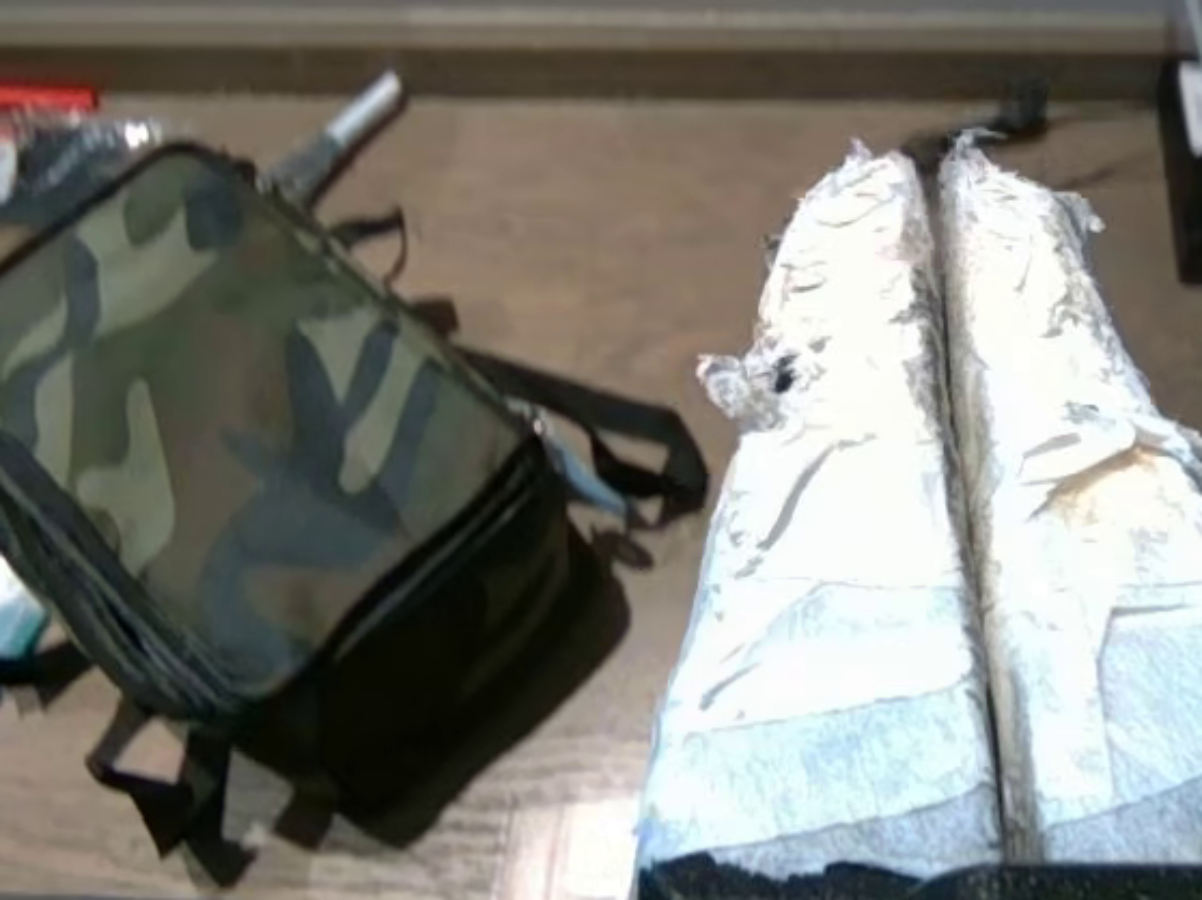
### I need the width of the camouflage fabric @ [263, 427]. (in centimetres) No need to be exact.
The camouflage fabric @ [263, 427]: about 18cm.

